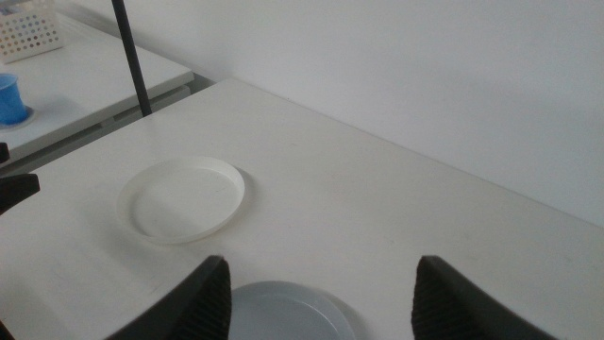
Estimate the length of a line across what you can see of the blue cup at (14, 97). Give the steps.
True size ≈ 9.1 cm
Edges: (14, 75), (14, 124)
Size in pixels = 124 − 75 = 49 px
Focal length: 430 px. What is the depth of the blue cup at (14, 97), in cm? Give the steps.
Depth = focal length × true size / size in pixels = 430 × 9.1 / 49 = 79.9 cm
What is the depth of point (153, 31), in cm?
109.5
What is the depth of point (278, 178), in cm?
67.6
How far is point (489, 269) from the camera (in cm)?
54.3
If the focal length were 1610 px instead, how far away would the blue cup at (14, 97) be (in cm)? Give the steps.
Depth = focal length × true size / size in pixels = 1610 × 9.1 / 49 = 299.0 cm
